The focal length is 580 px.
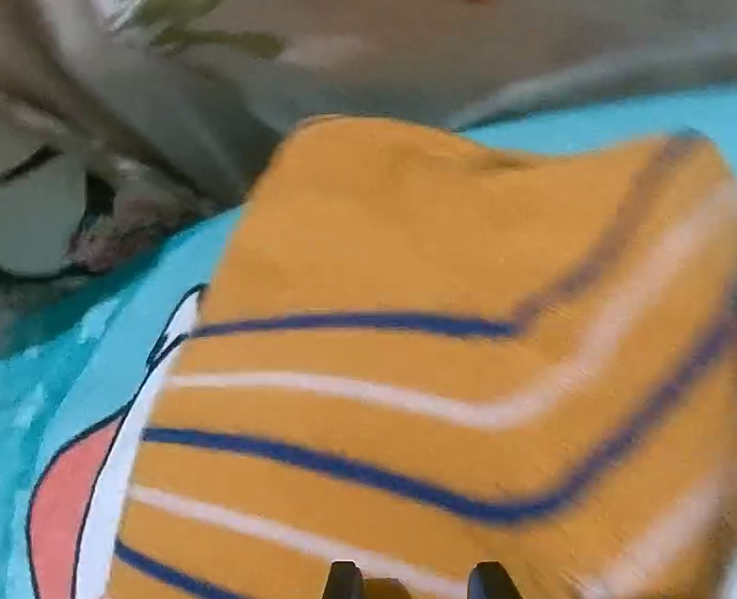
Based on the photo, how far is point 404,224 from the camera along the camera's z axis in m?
0.188

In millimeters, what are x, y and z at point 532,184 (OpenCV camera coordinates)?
(48, -36, 167)

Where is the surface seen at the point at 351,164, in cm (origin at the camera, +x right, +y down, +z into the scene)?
(-0.8, -5.8, 24.5)

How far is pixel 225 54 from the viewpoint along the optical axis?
0.301 m

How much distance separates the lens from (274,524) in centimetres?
14.1

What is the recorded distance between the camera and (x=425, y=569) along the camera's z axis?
0.372 feet

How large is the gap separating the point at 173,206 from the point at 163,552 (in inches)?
14.21

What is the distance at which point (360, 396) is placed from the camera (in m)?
0.149

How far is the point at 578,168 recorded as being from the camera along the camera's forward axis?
6.46 inches

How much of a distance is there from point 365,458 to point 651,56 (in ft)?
0.696

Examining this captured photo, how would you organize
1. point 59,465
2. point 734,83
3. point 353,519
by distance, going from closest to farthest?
point 353,519 → point 734,83 → point 59,465

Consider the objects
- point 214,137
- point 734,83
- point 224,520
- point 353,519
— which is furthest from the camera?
point 214,137

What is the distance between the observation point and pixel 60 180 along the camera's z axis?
385mm

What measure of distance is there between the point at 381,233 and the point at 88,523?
0.246 m

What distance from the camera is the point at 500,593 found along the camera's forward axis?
0.091 metres

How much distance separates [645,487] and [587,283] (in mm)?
54

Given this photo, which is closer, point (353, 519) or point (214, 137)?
point (353, 519)

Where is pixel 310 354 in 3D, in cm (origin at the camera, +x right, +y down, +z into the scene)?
(-1.7, 1.6, 17.1)

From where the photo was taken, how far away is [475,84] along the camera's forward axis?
0.269 meters

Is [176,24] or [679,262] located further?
[176,24]

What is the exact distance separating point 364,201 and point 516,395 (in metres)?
0.113

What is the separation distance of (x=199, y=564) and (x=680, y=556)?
0.127m

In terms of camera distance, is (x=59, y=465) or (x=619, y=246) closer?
(x=619, y=246)
